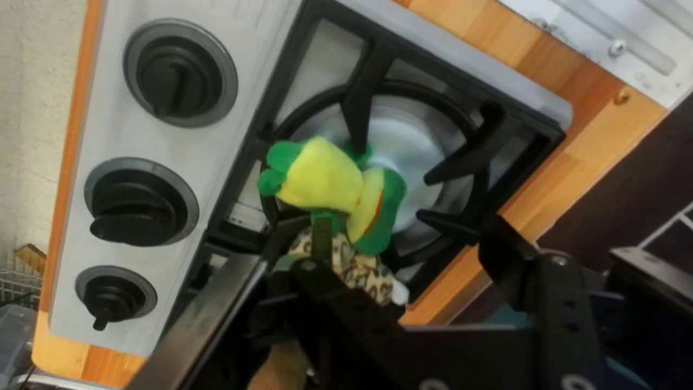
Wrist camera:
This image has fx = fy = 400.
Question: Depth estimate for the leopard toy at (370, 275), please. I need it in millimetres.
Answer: 192

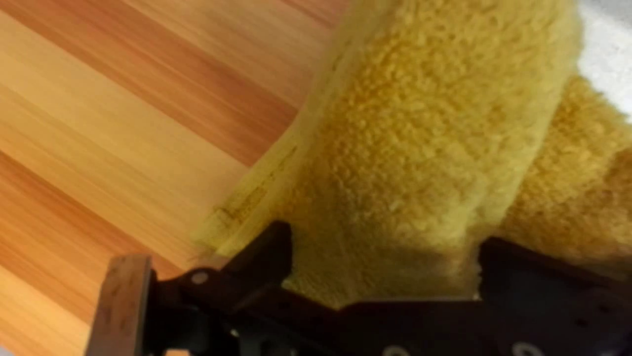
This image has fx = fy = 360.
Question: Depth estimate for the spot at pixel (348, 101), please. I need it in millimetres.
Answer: 116

